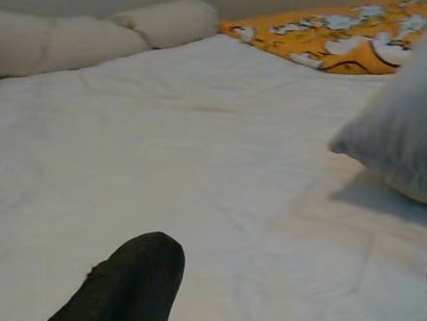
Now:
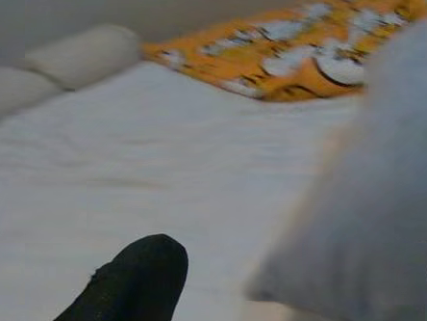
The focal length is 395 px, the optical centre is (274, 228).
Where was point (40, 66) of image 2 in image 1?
[136, 24]
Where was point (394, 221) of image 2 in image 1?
[425, 103]
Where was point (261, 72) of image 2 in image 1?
[323, 50]
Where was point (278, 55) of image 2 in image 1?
[338, 40]
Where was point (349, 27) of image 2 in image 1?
[401, 27]
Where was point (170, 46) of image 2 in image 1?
[245, 24]
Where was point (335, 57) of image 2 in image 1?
[388, 44]
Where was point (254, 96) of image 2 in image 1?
[316, 67]
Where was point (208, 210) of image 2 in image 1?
[281, 132]
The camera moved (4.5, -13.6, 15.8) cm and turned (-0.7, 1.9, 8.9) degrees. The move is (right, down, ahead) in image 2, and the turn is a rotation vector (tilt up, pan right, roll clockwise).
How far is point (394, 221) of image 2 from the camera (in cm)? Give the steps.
Match in image 1: (425, 103)
Lens distortion: small
With the camera's turn undone = (425, 103) rotated by (0.7, -1.9, -8.9) degrees = (390, 78)
Disparity in y = 78 - 221 = -143 px
Pixels from centre = 78 - 228 = -150 px
Depth = (focal length * move down - pixels from centre * move ahead) / disparity = (395 * (-13.6) - (-150) * 15.8) / (-143) = (-5372 - (-2370)) / (-143) = -3002 / (-143) = 21.0 cm
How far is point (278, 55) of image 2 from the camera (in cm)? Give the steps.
Match in image 1: (338, 40)
Lens distortion: small
With the camera's turn undone = (338, 40) rotated by (0.7, -1.9, -8.9) degrees = (295, 28)
Disparity in y = 28 - 55 = -27 px
Pixels from centre = 28 - 228 = -200 px
Depth = (focal length * move down - pixels from centre * move ahead) / disparity = (395 * (-13.6) - (-200) * 15.8) / (-27) = (-5372 - (-3160)) / (-27) = -2212 / (-27) = 81.9 cm
